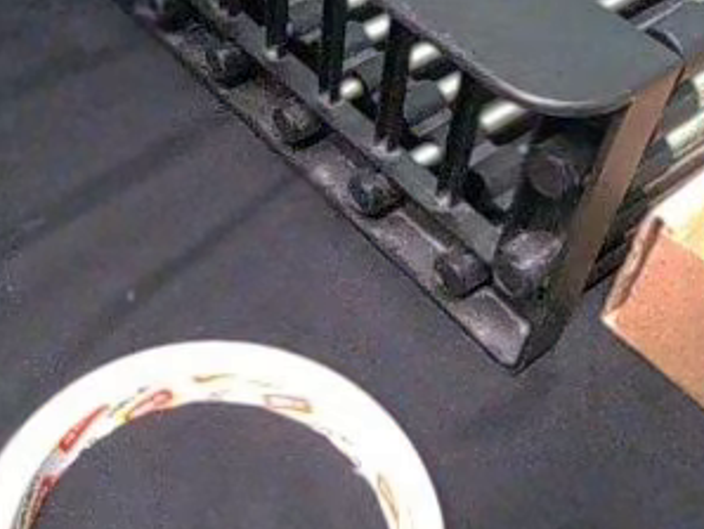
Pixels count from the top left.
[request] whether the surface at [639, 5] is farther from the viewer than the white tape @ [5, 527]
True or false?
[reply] true
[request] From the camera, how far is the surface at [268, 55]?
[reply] ~10.1 in
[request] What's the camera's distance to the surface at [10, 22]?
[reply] ~11.5 in
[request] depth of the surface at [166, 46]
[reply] ~11.3 in
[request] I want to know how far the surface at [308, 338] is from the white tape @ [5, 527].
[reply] ~3.1 in
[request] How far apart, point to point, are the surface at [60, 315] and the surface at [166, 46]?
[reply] ~4.1 in
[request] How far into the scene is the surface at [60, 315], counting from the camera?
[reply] ~8.7 in
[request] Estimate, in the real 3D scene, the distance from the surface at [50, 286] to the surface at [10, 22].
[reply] ~4.3 in
